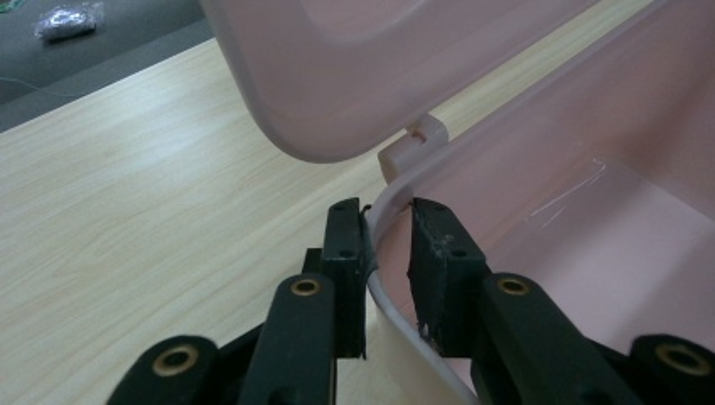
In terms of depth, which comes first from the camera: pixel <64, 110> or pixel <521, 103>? pixel <521, 103>
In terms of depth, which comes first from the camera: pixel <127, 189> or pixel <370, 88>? pixel <370, 88>
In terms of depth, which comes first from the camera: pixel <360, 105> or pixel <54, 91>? pixel <360, 105>
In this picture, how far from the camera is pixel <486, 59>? 9.5 centimetres
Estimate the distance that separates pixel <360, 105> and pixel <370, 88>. 0.4 centimetres
